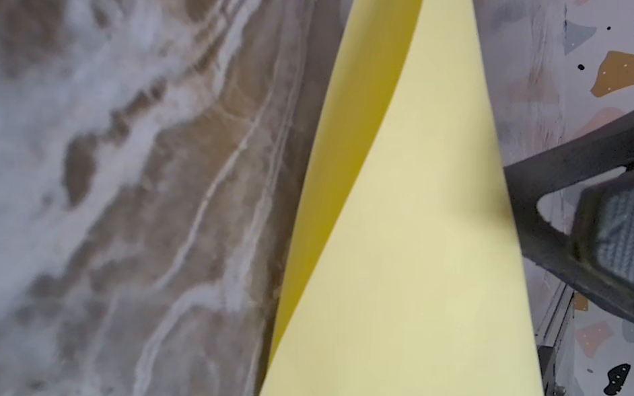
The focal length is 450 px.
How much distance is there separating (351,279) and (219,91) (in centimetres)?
4.3

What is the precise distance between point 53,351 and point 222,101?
0.128ft

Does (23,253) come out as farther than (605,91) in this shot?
No

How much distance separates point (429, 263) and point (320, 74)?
46 mm

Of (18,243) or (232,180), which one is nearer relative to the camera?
(18,243)

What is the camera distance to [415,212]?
0.099m

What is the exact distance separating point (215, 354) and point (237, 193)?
23 millimetres

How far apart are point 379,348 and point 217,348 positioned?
0.043 meters

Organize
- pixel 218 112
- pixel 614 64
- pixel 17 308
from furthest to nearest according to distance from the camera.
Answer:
pixel 614 64
pixel 218 112
pixel 17 308

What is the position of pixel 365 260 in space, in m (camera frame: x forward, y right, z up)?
(0.093, 0.009, -0.012)

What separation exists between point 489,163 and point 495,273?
0.086 ft

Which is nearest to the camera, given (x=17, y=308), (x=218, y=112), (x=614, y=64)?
(x=17, y=308)

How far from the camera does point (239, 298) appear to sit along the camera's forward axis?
70 mm

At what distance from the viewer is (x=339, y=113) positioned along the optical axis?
90 millimetres

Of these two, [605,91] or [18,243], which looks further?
[605,91]

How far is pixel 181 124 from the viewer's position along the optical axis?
0.063m

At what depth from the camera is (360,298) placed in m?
0.092

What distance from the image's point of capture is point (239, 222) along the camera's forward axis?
7.0 cm

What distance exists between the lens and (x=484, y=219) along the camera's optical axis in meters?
0.111

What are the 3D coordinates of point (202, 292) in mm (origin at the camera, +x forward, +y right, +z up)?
(64, -17, -13)

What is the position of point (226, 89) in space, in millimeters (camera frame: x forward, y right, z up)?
(69, -14, 15)

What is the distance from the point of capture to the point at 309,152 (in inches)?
3.34

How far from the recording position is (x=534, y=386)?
5.03 inches
